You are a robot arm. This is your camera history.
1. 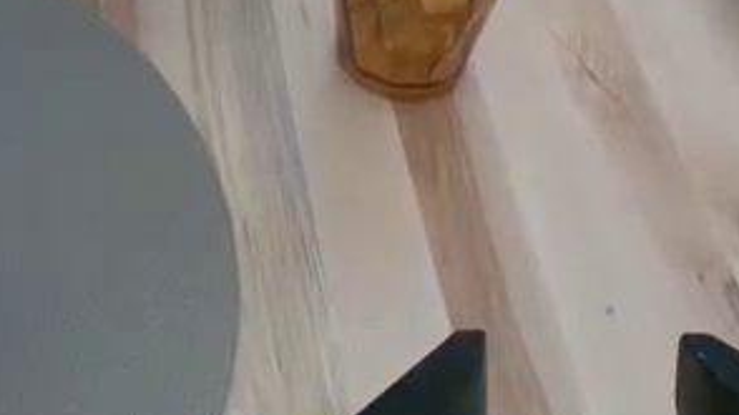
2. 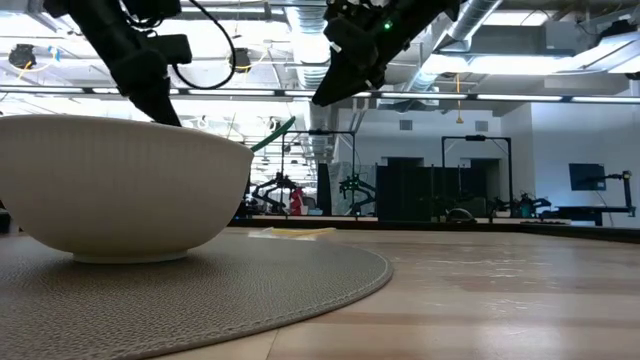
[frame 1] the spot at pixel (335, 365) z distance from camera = 32 cm
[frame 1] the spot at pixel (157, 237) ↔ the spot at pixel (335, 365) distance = 9 cm
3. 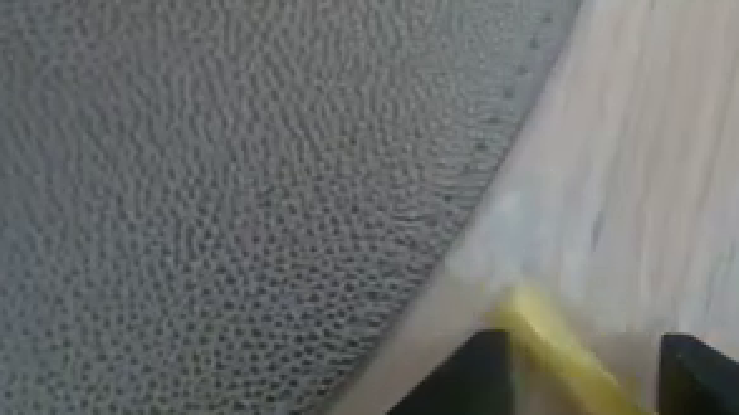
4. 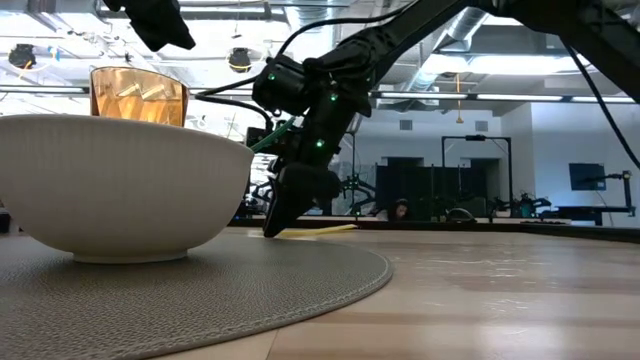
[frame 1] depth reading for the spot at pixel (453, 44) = 37 cm
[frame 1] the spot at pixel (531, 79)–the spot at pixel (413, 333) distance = 16 cm
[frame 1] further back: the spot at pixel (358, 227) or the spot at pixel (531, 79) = the spot at pixel (531, 79)
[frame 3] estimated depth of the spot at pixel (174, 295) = 11 cm
